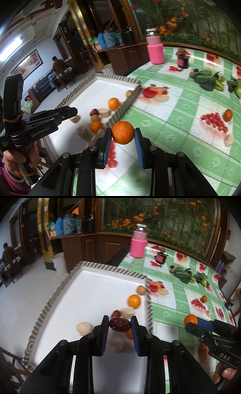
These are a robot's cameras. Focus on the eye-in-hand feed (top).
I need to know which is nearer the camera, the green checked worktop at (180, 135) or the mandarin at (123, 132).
mandarin
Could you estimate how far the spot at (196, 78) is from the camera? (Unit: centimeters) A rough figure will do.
25
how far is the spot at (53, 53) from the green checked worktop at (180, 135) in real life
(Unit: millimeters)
5338
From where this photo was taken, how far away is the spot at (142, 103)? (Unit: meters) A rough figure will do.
0.26
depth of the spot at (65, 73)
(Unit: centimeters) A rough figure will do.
256
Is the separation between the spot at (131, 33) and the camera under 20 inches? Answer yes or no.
No.
